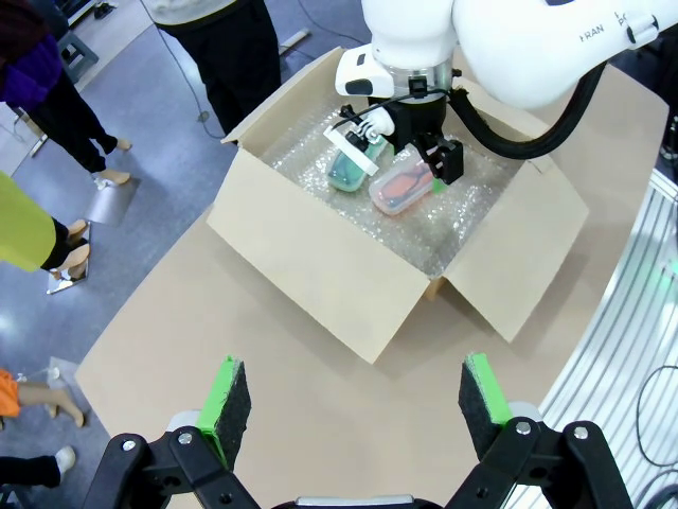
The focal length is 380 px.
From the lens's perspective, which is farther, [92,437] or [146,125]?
[146,125]

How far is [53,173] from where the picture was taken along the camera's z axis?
2143 millimetres

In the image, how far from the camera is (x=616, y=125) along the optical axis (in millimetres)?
574

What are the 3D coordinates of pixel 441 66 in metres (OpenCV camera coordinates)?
(0.106, -0.201, 0.354)

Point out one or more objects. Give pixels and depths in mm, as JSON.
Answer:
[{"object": "box", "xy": [319, 265], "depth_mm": 483}]

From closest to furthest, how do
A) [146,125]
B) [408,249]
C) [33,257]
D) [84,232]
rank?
1. [408,249]
2. [33,257]
3. [84,232]
4. [146,125]

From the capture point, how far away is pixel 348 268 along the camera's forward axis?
1.533 feet

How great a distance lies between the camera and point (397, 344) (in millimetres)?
501

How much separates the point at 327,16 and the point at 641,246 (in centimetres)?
230.0

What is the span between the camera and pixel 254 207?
0.529 metres

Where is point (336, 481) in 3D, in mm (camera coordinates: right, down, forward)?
(-3, 288, 445)

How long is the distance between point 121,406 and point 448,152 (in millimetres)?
618

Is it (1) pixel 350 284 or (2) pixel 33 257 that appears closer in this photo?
(1) pixel 350 284

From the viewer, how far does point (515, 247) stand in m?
0.443

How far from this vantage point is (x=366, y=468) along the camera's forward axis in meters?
0.447

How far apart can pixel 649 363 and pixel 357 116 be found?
683mm

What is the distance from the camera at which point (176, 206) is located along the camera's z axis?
5.935ft

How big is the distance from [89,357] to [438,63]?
68.9 centimetres
